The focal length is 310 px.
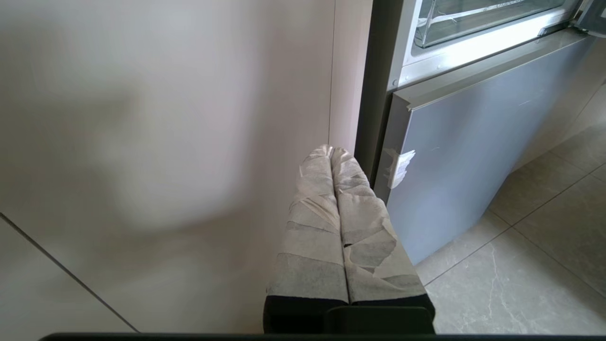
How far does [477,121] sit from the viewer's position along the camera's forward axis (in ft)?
2.150

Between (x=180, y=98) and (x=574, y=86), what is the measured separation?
4.771 ft

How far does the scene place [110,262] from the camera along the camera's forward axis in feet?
1.561

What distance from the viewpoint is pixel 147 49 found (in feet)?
1.072

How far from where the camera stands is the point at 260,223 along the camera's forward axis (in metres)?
0.614

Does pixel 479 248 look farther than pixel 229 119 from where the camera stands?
Yes

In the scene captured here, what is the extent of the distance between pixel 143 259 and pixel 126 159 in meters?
0.201

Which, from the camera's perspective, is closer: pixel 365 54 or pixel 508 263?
pixel 365 54

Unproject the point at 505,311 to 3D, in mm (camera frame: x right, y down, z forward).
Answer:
(678, 472, 1043)

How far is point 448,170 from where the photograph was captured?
73.7 centimetres

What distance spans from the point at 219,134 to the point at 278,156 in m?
0.120

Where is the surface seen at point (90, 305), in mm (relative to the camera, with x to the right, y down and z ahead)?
(-348, 220, 509)

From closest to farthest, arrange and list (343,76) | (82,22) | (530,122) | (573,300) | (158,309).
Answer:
(82,22)
(343,76)
(158,309)
(530,122)
(573,300)

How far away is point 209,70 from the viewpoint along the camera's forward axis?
1.228 ft

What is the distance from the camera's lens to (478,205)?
1.078 m

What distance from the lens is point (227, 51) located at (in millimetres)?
372

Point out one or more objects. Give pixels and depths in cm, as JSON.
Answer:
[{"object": "white cabinet panel", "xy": [166, 141], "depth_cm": 40.3}]

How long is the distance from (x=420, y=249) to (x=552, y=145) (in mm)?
1091
